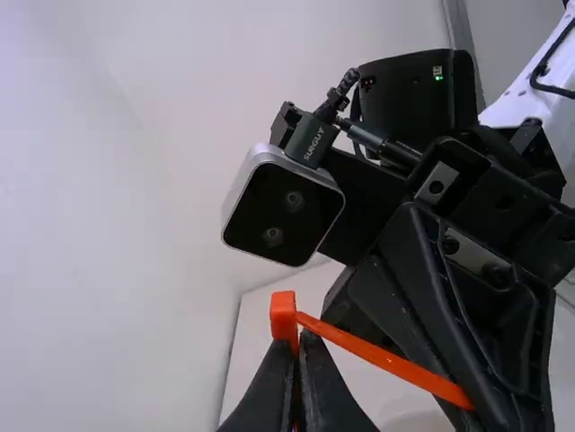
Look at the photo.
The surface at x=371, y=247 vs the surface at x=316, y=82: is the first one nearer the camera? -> yes
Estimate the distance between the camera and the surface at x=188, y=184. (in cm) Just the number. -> 95.0
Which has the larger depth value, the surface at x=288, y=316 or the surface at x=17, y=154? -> surface at x=17, y=154
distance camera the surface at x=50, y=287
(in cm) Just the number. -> 47.5
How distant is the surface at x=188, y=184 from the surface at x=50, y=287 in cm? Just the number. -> 51.3
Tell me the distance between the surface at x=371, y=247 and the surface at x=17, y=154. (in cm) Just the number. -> 58.5
